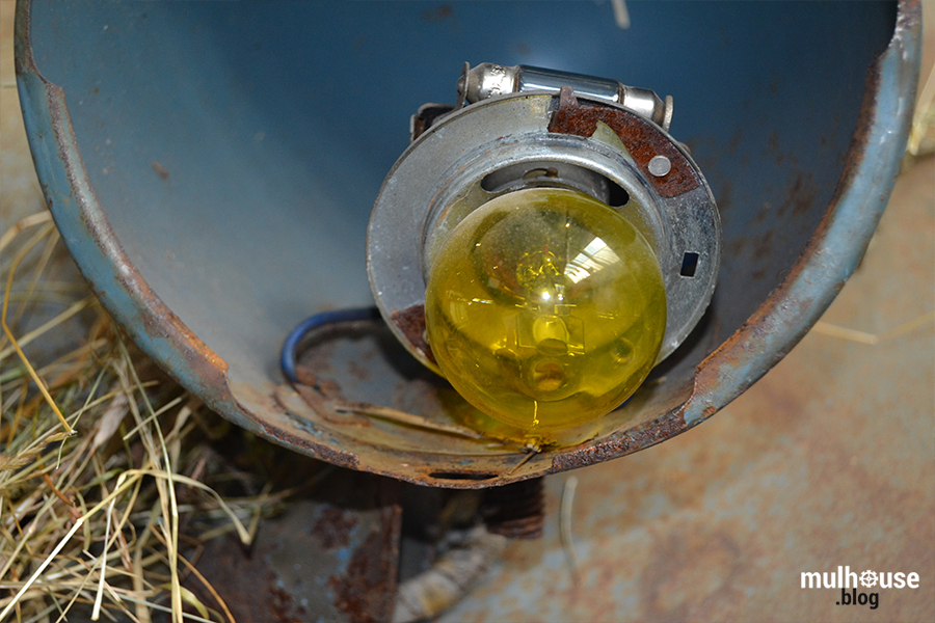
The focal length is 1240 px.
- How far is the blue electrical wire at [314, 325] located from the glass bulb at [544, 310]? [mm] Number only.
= 77
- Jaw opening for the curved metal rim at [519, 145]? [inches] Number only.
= 2.3
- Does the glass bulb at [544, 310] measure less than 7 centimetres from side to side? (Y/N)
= Y.
